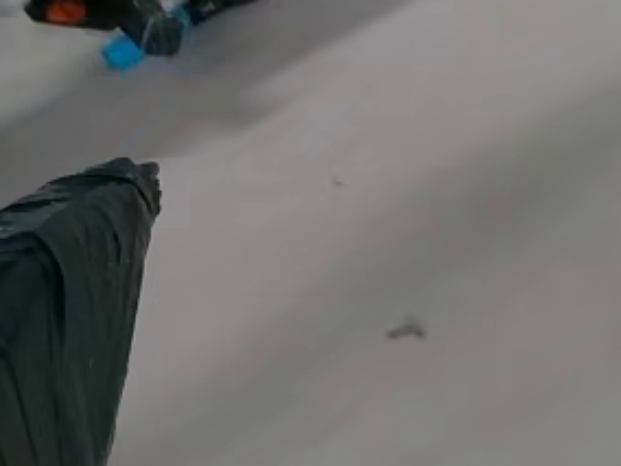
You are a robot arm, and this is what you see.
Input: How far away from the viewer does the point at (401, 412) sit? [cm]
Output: 18.8 cm
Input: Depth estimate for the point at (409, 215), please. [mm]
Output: 223 mm
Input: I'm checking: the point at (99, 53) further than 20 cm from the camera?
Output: yes
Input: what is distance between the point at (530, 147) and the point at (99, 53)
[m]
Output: 0.162 m
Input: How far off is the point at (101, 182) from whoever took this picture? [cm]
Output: 9.3 cm
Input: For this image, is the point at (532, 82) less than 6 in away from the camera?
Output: no
